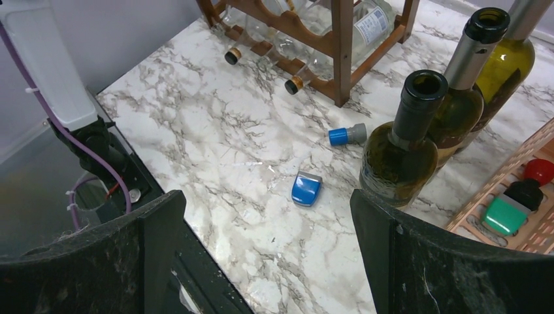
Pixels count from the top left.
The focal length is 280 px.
Q: Would a rule saying the gripper must be to the right of the wine bottle at 398,163, in the camera's view, be satisfied?
A: no
Q: Which edge should a side-to-side scan start from, right or left, if the wine bottle at 398,163 is meant to come ahead of the small blue plastic cap at 306,186?
A: right
